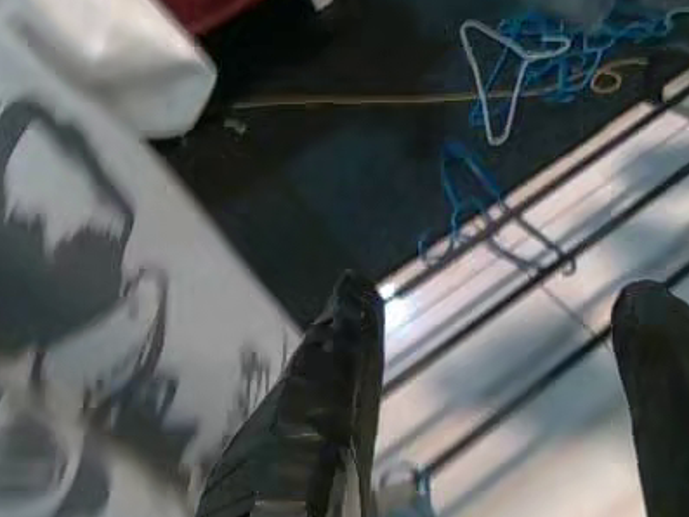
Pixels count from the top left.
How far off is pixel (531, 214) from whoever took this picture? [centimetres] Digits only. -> 98.6
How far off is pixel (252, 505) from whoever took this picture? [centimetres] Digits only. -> 6.5
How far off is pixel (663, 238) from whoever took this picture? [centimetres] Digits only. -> 86.4
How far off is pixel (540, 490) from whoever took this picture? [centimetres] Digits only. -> 74.5
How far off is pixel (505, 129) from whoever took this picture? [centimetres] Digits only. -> 110.5
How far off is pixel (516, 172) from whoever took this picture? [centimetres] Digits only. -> 104.5
